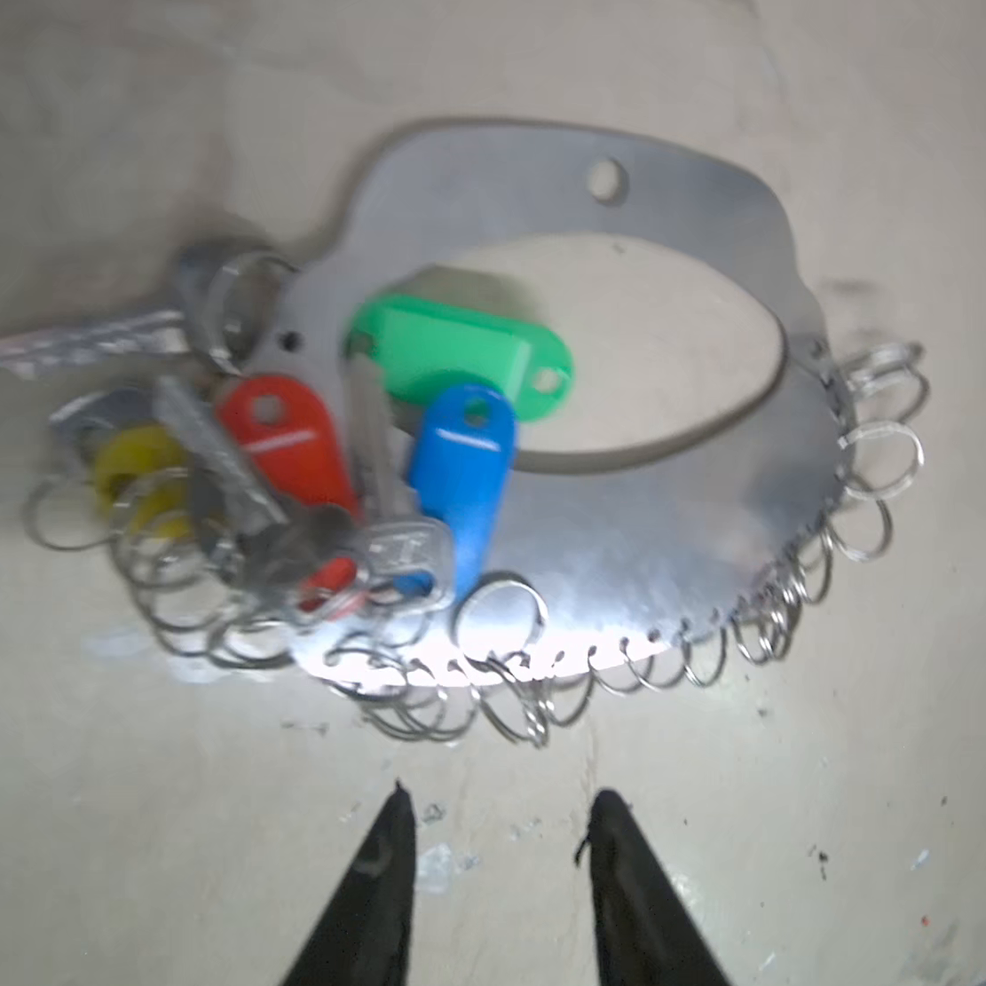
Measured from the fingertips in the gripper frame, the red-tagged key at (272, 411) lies 44 millimeters left, 45 millimeters up and 50 millimeters forward.
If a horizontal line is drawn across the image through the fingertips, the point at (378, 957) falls below it.
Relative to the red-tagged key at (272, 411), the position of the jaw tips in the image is lower.
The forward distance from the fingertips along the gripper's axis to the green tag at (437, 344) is 61 millimeters.
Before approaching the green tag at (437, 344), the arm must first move 12 millimeters left and 55 millimeters up.
